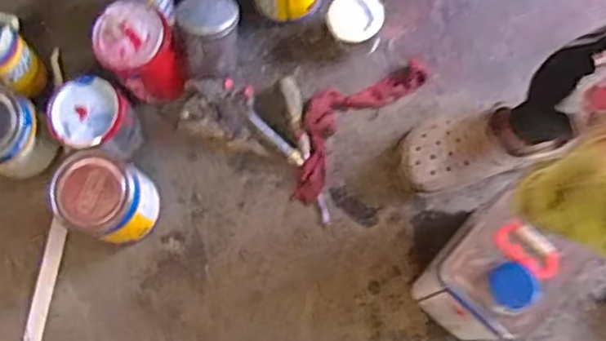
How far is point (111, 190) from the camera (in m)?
0.806
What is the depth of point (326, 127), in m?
0.921
